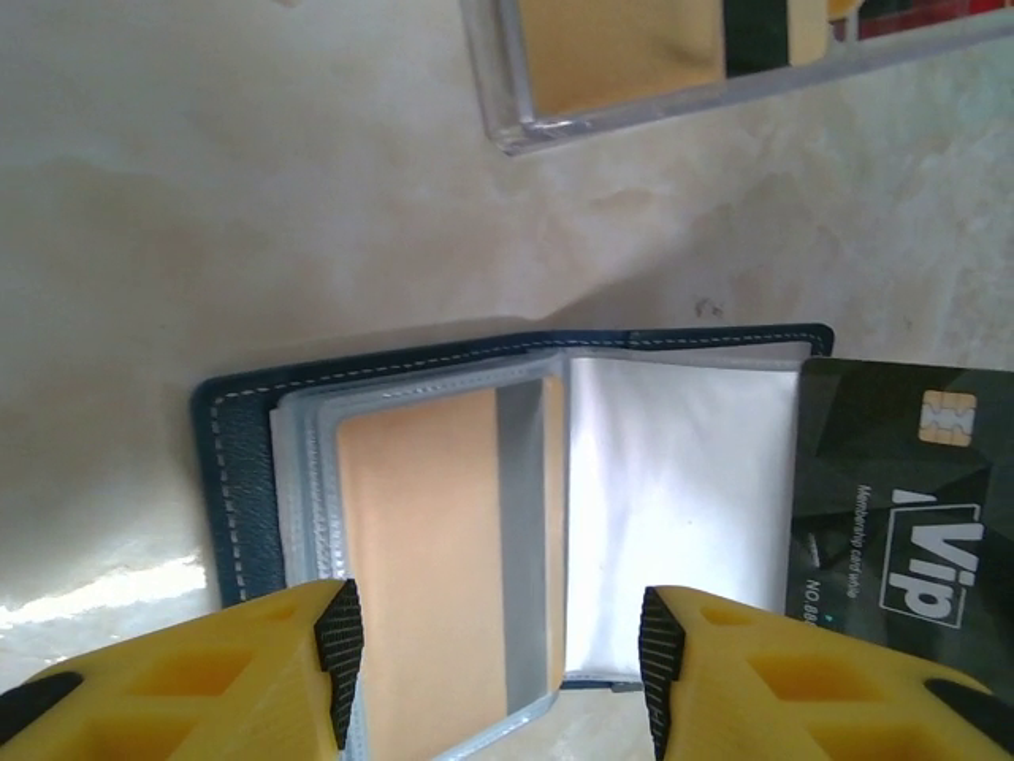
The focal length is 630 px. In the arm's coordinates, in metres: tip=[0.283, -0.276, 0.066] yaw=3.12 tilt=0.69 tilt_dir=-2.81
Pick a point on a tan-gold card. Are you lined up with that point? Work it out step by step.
Tan-gold card: at (419, 555)
Going straight down, the gripper lands at: (375, 518)
Offset right in the image ≈ 0.010 m
Offset up in the image ≈ -0.011 m
Image right, in the arm's axes = (cos(yaw), sin(yaw)) = (cos(3.12), sin(3.12)) = (-1.000, 0.022)
Image up, in the arm's axes = (-sin(yaw), cos(yaw)) = (-0.022, -1.000)
Move = offset right · image right + offset up · image up = 0.010 · (-1.000, 0.022) + (-0.011) · (-0.022, -1.000) = (-0.010, 0.011) m
Target = tip + move = (0.283, -0.276) + (-0.010, 0.011) = (0.273, -0.265) m
Length of the move = √((-0.010)² + 0.011²) = 0.015 m
Lined up (within 0.02 m)? 0.015 < 0.02, so yes
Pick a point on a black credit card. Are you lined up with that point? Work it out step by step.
Black credit card: at (888, 508)
Going straight down, the gripper lands at: (375, 518)
Offset right in the image ≈ 0.093 m
Offset up in the image ≈ -0.001 m
Image right, in the arm's axes = (cos(yaw), sin(yaw)) = (cos(3.12), sin(3.12)) = (-1.000, 0.022)
Image up, in the arm's axes = (-sin(yaw), cos(yaw)) = (-0.022, -1.000)
Move = offset right · image right + offset up · image up = 0.093 · (-1.000, 0.022) + (-0.001) · (-0.022, -1.000) = (-0.093, 0.003) m
Target = tip + move = (0.283, -0.276) + (-0.093, 0.003) = (0.190, -0.273) m
Length of the move = √((-0.093)² + 0.003²) = 0.093 m
Lined up (within 0.02 m)? 0.093 ≥ 0.02, so no
